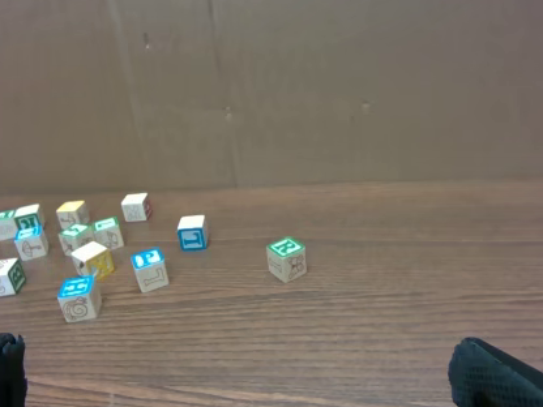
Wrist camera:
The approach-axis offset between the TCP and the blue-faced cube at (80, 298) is 0.247 metres.
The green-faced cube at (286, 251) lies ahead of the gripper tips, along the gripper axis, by 0.288 metres.
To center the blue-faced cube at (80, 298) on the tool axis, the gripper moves 0.159 metres to the left and 0.172 metres down.
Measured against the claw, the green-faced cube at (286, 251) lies right.
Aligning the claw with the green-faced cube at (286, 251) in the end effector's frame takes 0.034 metres to the right and 0.145 metres down.
